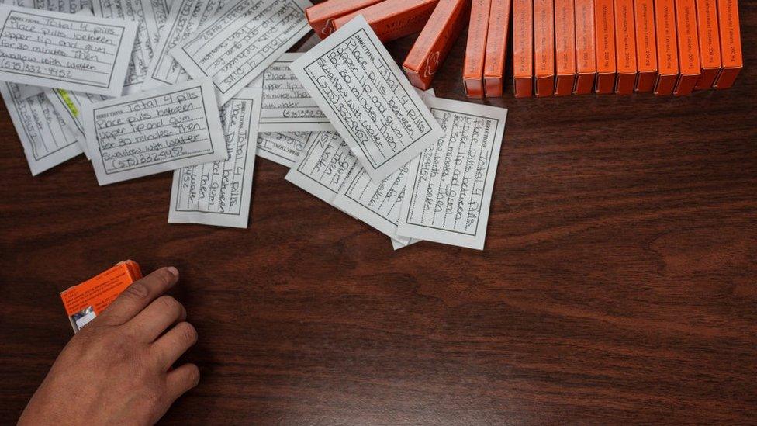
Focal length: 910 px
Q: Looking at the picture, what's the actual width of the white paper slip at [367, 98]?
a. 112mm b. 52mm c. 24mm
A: b
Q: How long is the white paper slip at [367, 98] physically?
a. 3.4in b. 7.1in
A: a
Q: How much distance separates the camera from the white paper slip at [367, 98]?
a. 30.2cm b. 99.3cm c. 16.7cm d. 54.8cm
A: d
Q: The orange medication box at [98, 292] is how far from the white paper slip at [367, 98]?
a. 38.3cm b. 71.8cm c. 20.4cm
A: c
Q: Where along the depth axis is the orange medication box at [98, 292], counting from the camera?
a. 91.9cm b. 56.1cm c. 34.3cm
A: b
